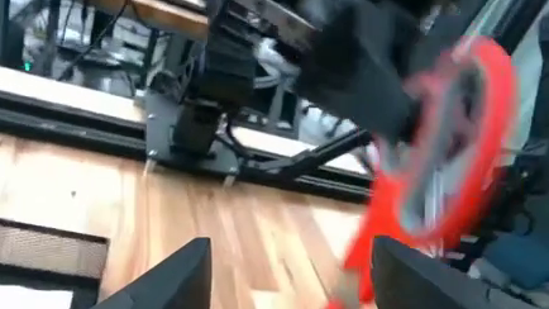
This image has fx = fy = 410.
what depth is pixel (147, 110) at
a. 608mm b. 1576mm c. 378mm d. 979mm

a

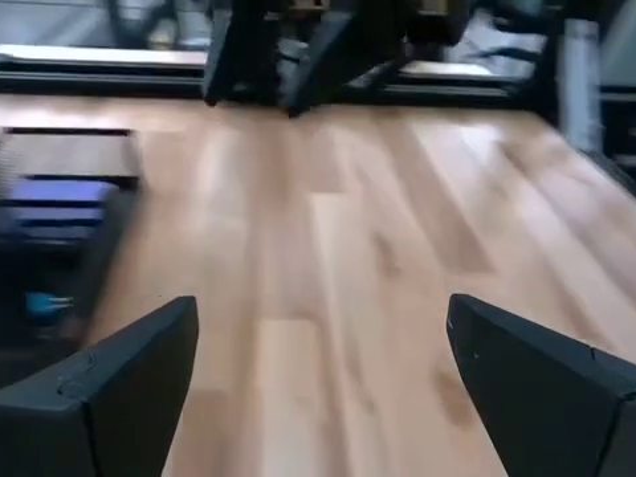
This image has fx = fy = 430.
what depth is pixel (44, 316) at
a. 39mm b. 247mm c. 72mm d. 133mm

b

